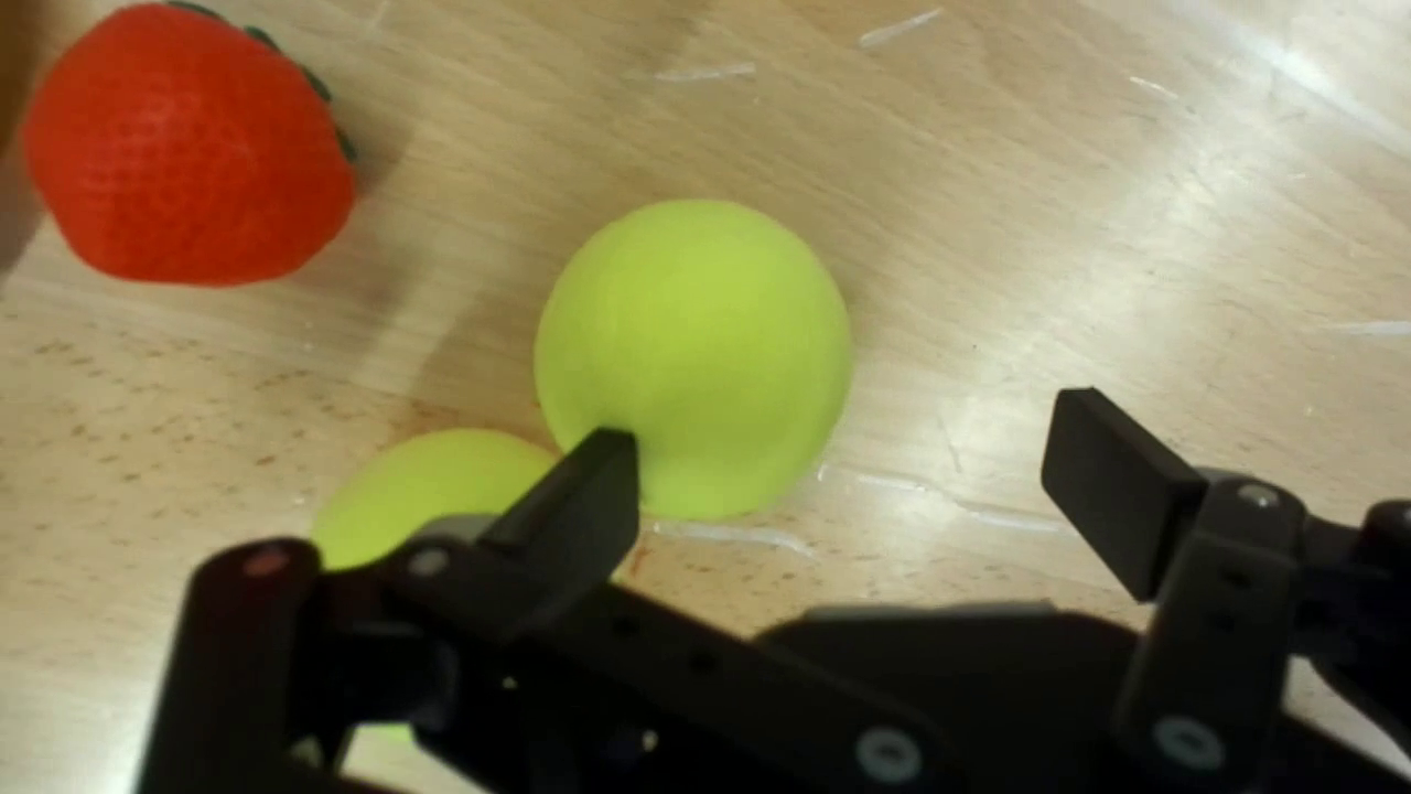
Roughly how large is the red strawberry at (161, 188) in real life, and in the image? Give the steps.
Real size ≈ 4.7 cm
Edges: (93, 268), (279, 51)
Size in the image = √((279 - 93)² + (268 - 51)²) = 286 px
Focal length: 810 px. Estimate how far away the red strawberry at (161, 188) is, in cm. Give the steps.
Depth = focal length × real size / size in the image = 810 × 4.7 / 286 = 13.3 cm
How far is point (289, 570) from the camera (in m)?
0.098
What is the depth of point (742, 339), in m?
0.142
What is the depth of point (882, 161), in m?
0.173
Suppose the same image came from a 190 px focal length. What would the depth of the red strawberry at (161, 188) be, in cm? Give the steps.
Depth = focal length × real size / size in the image = 190 × 4.7 / 286 = 3.1 cm
